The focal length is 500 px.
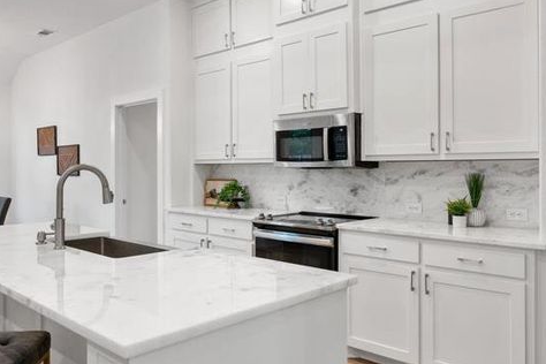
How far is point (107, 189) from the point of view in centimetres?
231

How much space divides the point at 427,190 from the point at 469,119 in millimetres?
697

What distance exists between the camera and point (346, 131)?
3.54 meters

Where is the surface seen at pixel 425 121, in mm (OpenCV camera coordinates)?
(945, -386, 3262)

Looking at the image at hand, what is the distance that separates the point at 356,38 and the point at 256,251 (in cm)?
170

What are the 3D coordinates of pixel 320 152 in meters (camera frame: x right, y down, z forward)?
(0.33, -0.22, 3.67)

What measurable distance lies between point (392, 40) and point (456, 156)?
2.86 feet

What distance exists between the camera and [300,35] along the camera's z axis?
3.79 m

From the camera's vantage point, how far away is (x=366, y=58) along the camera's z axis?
352cm

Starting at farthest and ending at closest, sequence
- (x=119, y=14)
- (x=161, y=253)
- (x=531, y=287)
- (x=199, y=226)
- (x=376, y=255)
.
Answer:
(x=119, y=14) > (x=199, y=226) > (x=376, y=255) > (x=531, y=287) > (x=161, y=253)

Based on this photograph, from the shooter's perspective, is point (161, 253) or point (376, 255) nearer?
point (161, 253)

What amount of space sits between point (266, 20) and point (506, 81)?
2.05 metres

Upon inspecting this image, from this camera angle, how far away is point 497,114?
2974mm

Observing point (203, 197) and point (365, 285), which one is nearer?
point (365, 285)

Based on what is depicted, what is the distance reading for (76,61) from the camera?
19.6 ft

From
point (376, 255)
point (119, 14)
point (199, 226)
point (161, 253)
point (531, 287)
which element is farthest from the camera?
point (119, 14)

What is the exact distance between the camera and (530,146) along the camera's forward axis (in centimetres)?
286

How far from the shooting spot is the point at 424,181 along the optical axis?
11.9 feet

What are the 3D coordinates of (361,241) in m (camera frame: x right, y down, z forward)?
(0.54, 0.37, 3.27)

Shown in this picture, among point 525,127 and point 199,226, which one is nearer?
point 525,127

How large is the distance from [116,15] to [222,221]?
2713mm

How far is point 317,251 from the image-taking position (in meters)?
3.41

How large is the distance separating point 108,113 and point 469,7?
12.6 ft
